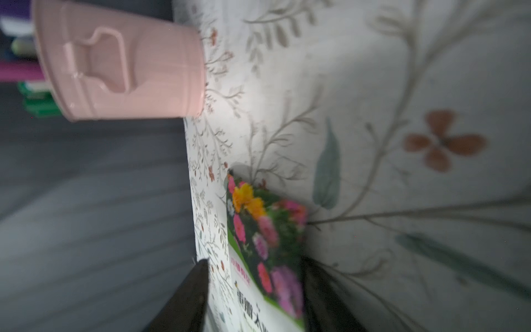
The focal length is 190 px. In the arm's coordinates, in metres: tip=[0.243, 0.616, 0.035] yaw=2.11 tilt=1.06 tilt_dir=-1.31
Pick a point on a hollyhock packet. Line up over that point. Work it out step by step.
Hollyhock packet: pixel (266, 219)
Going straight down, the gripper lands at: (262, 267)
Offset right in the image ≈ -0.001 m
Offset up in the image ≈ 0.024 m
Image right, in the arm's axes = (cos(yaw), sin(yaw)) = (cos(2.11), sin(2.11)) = (-0.513, 0.858)
Image up, in the arm's axes = (-sin(yaw), cos(yaw)) = (-0.858, -0.513)
Move = offset right × image right + offset up × image up = -0.001 × (-0.513, 0.858) + 0.024 × (-0.858, -0.513) = (-0.020, -0.013) m
Target = tip + move = (0.243, 0.616) + (-0.020, -0.013) = (0.223, 0.603) m
Distance to move = √((-0.020)² + (-0.013)²) = 0.024 m
Already lined up (within 0.02 m)? 0.024 ≥ 0.02, so no
